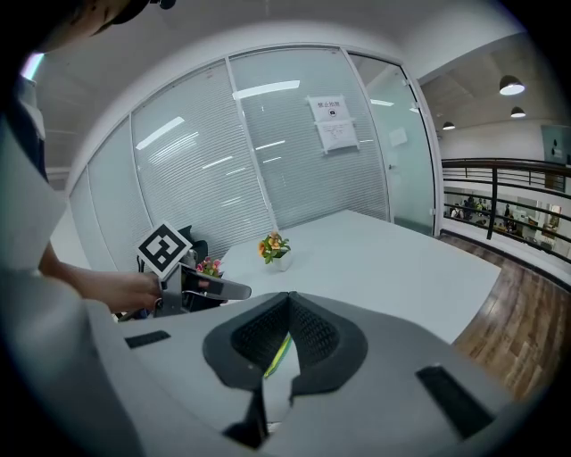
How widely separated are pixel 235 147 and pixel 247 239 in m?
0.705

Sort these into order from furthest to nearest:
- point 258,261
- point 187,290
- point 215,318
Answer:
point 258,261, point 187,290, point 215,318

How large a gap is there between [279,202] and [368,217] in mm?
626

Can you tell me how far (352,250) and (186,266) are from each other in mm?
528

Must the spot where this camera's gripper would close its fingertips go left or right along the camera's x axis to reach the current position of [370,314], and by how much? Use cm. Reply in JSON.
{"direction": "right", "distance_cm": 5.5}

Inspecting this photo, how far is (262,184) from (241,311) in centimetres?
96.3

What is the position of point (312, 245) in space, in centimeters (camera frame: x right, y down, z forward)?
(11.6, 9.1, 65.1)

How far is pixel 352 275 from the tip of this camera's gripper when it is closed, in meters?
0.352

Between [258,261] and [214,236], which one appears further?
[214,236]

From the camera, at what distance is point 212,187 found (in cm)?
92.2

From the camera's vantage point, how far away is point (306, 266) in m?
0.505

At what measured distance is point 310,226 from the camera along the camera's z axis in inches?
36.75

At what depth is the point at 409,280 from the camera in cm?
27.2

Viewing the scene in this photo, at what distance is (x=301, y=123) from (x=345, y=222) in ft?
2.646

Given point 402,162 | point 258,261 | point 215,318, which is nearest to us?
point 215,318

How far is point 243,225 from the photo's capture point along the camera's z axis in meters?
1.011

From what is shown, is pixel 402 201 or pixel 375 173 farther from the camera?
pixel 402 201

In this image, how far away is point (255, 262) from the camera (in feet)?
2.121

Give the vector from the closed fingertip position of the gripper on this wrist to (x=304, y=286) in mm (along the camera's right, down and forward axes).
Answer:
(56, 133, 294)

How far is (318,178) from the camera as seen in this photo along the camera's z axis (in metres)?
0.993

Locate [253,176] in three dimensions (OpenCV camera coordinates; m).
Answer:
(-0.256, -0.373, 0.939)

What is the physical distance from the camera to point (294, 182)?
3.229ft

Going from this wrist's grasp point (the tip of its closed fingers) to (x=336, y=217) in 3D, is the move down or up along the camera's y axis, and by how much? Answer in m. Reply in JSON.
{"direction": "up", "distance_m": 0.125}

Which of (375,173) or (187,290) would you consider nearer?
(187,290)

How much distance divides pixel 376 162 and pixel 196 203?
1554mm

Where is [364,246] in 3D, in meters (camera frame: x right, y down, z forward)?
(0.302, 0.078, 0.499)

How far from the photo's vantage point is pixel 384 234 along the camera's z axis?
1.730 ft
